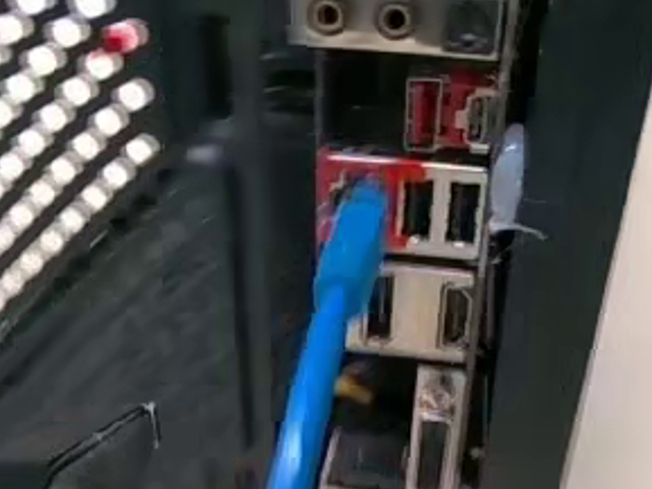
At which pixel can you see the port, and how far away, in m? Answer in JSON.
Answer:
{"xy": [416, 210], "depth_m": 0.179}

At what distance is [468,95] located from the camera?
0.548ft

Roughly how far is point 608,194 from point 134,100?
0.09 meters

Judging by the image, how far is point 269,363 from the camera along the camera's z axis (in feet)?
0.66

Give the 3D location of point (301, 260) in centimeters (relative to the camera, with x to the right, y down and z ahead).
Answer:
(-0.5, 0.4, 18.8)

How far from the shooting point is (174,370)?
20.7cm

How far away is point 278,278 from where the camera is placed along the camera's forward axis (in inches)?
7.51

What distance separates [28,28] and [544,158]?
98 mm

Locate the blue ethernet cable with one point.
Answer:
(301, 487)

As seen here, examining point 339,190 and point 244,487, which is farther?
point 244,487

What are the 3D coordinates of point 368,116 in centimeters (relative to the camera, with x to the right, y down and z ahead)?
(0.8, -2.4, 17.6)

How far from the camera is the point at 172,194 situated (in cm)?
18.3

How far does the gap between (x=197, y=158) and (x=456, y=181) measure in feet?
0.17

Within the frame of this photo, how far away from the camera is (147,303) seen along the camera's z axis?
198 millimetres

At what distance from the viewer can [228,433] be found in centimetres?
21.5

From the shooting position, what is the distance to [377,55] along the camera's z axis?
6.73 inches

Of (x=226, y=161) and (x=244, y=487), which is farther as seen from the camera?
(x=244, y=487)

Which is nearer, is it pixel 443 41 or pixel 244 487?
pixel 443 41

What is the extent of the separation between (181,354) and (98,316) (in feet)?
0.07
